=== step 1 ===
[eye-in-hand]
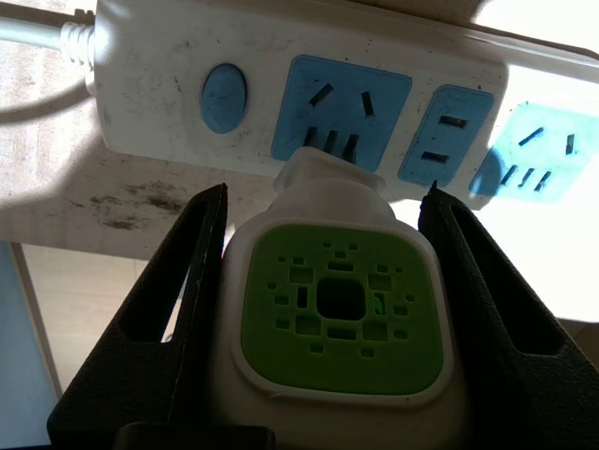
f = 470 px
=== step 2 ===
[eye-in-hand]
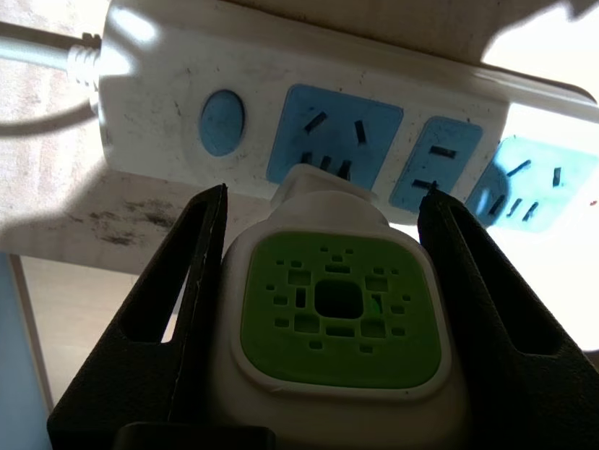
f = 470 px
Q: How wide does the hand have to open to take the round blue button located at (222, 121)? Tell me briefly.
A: Approximately 14mm.
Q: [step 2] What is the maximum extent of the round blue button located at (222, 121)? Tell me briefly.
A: It measures roughly 21mm.
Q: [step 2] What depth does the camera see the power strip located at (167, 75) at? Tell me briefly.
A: 138mm from the camera.
